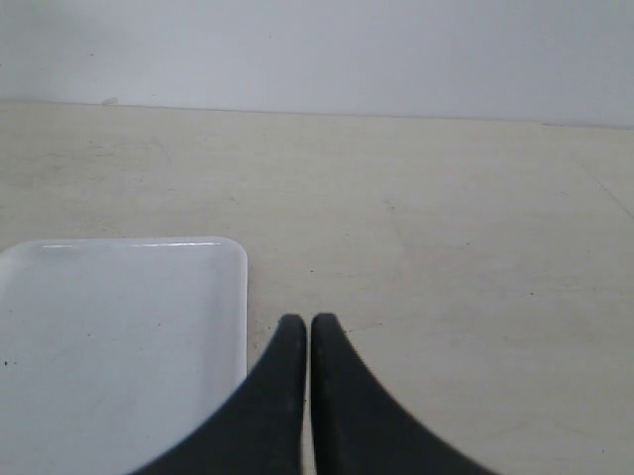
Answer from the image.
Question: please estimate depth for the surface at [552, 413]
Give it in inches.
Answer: 11.7 inches

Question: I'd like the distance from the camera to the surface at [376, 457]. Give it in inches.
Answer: 2.5 inches

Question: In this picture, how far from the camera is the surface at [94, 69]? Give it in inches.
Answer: 24.1 inches

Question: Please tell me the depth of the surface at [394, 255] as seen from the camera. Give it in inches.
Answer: 16.3 inches

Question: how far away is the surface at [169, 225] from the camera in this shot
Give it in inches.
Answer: 17.1 inches

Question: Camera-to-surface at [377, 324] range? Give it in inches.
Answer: 13.8 inches

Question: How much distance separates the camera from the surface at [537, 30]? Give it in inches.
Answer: 23.1 inches

